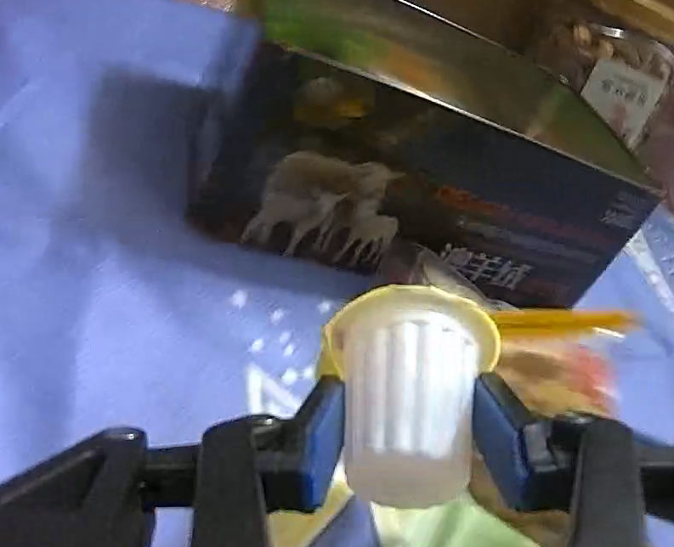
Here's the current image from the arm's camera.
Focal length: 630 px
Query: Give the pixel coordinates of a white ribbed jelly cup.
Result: (410, 407)
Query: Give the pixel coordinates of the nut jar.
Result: (614, 57)
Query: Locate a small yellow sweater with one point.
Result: not in view
